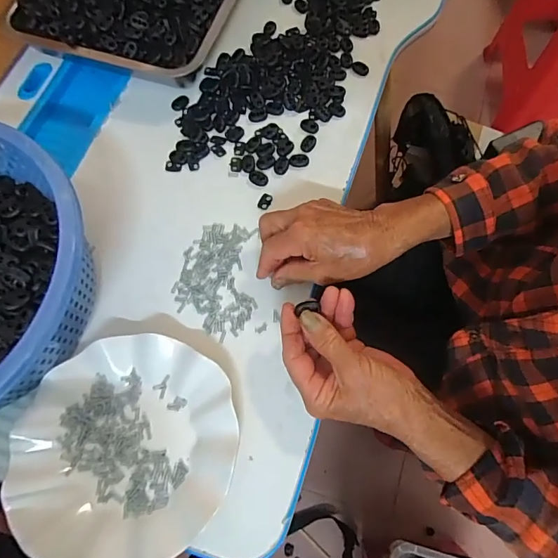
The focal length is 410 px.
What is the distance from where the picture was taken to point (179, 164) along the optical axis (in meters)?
0.470

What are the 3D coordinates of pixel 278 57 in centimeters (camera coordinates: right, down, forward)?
(0.3, -26.7, 49.3)

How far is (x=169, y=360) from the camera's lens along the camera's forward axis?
15.32 inches

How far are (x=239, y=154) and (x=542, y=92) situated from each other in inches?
40.63

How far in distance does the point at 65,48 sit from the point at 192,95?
13.7cm

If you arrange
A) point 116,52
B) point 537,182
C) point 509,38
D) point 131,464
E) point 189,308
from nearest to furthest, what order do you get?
point 537,182 → point 131,464 → point 189,308 → point 116,52 → point 509,38

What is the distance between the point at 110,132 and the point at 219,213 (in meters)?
0.166

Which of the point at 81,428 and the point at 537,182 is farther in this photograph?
the point at 81,428

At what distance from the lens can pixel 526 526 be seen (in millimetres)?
292

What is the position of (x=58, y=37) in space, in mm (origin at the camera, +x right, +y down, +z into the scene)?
(-237, -266, 481)

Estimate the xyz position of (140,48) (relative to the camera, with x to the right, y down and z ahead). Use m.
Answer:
(-0.153, -0.261, 0.483)

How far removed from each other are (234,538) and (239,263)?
0.240m

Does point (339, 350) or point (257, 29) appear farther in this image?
point (257, 29)

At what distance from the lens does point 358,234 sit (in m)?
0.344

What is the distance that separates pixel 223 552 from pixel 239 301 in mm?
209

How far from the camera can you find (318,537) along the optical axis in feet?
2.988

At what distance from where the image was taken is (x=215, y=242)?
0.434 meters

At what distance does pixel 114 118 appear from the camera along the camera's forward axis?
49.7 cm

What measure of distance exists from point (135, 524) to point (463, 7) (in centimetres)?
187.2

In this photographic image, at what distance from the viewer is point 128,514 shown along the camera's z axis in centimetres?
35.7

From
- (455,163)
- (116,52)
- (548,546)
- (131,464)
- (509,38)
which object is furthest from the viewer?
(509,38)

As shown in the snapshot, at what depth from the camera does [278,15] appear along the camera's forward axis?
21.03 inches

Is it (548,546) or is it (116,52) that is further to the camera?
(116,52)
